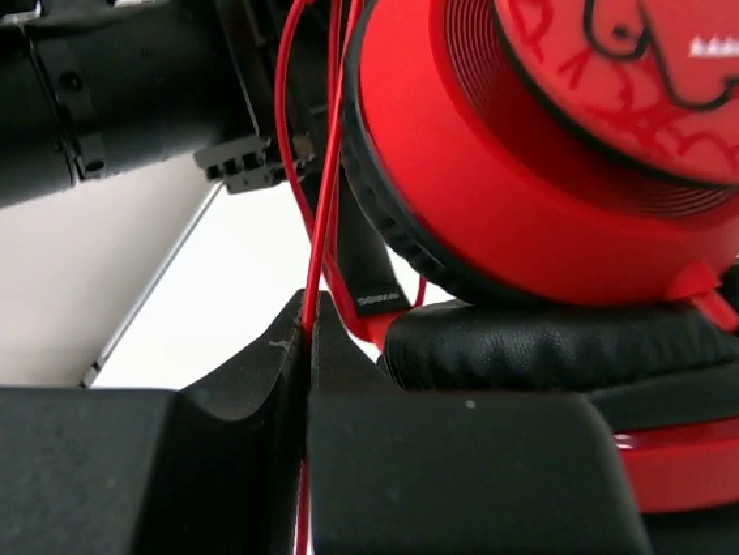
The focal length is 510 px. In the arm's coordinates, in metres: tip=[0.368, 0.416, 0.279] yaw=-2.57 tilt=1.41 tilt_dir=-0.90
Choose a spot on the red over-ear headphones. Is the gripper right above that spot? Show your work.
Red over-ear headphones: pixel (539, 146)
Spot straight below the gripper: (533, 428)
Error right in the picture ≈ 0.072 m
Error up in the picture ≈ 0.005 m
Picture right, in the arm's axes = (cos(yaw), sin(yaw)) = (cos(-2.57), sin(-2.57)) = (-0.841, -0.541)
Picture up, in the arm's axes = (-sin(yaw), cos(yaw)) = (0.541, -0.841)
Move = error right * picture right + error up * picture up = 0.072 * (-0.841, -0.541) + 0.005 * (0.541, -0.841) = (-0.058, -0.043) m
Target = tip + move = (0.368, 0.416) + (-0.058, -0.043) = (0.310, 0.373) m
Length of the move = sqrt((-0.058)^2 + (-0.043)^2) = 0.072 m
Lined up (within 0.02 m)? 0.072 >= 0.02, so no
